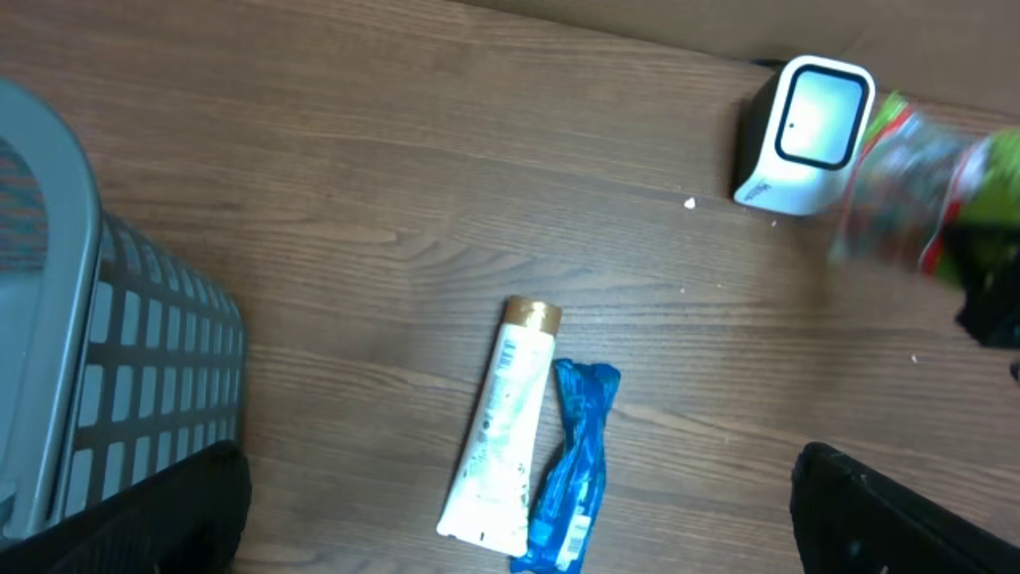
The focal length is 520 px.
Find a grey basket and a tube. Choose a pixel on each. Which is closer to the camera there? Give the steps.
Grey basket: pixel (121, 327), depth: about 24.1 cm
Tube: pixel (483, 518), depth: about 43.3 cm
Depths: 24.1 < 43.3
Closer: grey basket
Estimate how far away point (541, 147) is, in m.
0.514
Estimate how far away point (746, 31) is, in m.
0.511
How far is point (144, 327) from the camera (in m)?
0.261
